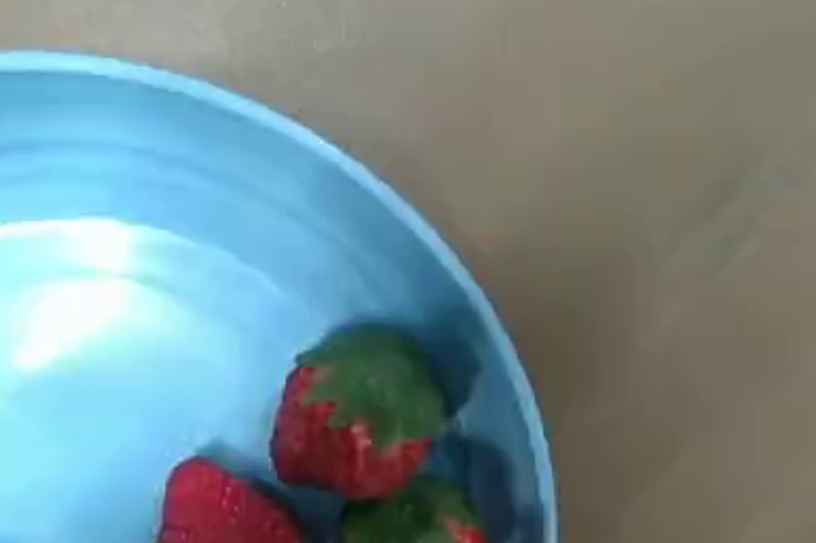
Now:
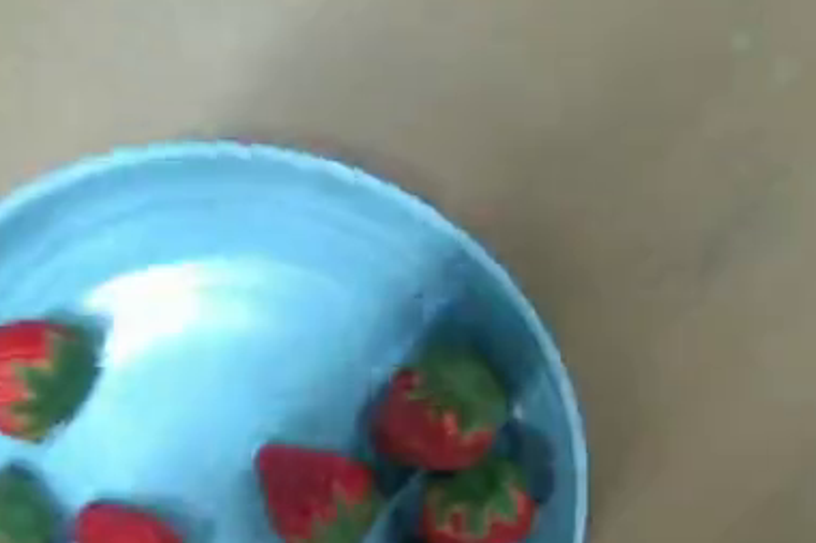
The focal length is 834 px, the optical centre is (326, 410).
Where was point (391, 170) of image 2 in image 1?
[287, 108]
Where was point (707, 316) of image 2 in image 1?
[708, 296]
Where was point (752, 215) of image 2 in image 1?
[762, 162]
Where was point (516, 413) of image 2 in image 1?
[459, 421]
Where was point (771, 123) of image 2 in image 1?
[784, 38]
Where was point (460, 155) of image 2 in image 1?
[376, 86]
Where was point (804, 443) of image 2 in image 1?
out of view
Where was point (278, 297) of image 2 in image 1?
[142, 277]
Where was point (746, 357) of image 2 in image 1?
[760, 348]
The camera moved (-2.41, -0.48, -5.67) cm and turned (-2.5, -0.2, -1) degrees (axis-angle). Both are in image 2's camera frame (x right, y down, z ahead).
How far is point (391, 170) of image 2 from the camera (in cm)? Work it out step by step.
In image 1: (287, 108)
Lens distortion: small
Corrected for the turn = (287, 108) rotated by (2.5, 0.2, 1) degrees = (295, 66)
Parallax in y = 66 - 170 = -104 px
Pixels from centre = 66 - 410 = -344 px
Depth = (focal length * move down - pixels from centre * move ahead) / parallax = (834 * (-0.48) - (-344) * (-5.67)) / (-104) = (-400.32 - 1950.48) / (-104) = -2350.8 / (-104) = 22.6 cm
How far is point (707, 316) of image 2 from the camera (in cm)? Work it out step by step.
In image 1: (708, 296)
Lens distortion: small
Corrected for the turn = (708, 296) rotated by (2.5, 0.2, 1) degrees = (716, 265)
Parallax in y = 265 - 316 = -51 px
Pixels from centre = 265 - 410 = -145 px
Depth = (focal length * move down - pixels from centre * move ahead) / parallax = (834 * (-0.48) - (-145) * (-5.67)) / (-51) = (-400.32 - 822.15) / (-51) = -1222.47 / (-51) = 24.0 cm
